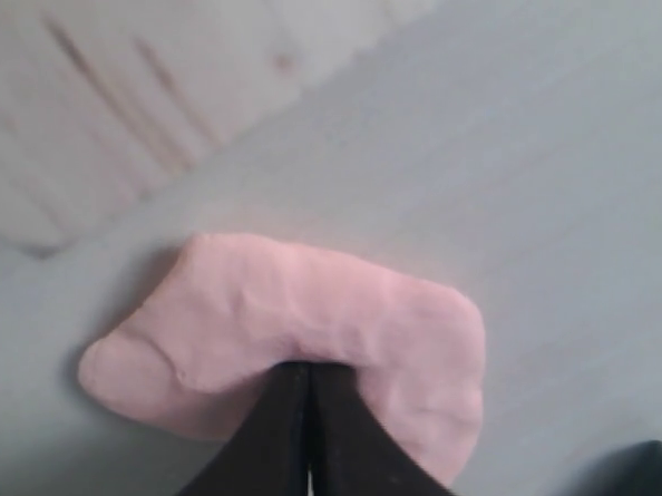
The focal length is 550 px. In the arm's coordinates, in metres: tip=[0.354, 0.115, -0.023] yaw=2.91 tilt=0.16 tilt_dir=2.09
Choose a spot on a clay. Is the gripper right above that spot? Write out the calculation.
Clay: pixel (246, 303)
Spot straight below the gripper: (310, 400)
Offset right in the image ~ -0.014 m
Offset up in the image ~ 0.032 m
Image right, in the arm's axes = (cos(yaw), sin(yaw)) = (cos(2.91), sin(2.91)) = (-0.973, 0.230)
Image up, in the arm's axes = (-sin(yaw), cos(yaw)) = (-0.230, -0.973)
Move = offset right * image right + offset up * image up = -0.014 * (-0.973, 0.230) + 0.032 * (-0.230, -0.973) = (0.006, -0.034) m
New position = tip + move = (0.354, 0.115) + (0.006, -0.034) = (0.360, 0.081) m
Distance to move = sqrt(0.006**2 + (-0.034)**2) = 0.035 m
Lined up (within 0.02 m)? 0.035 >= 0.02, so no
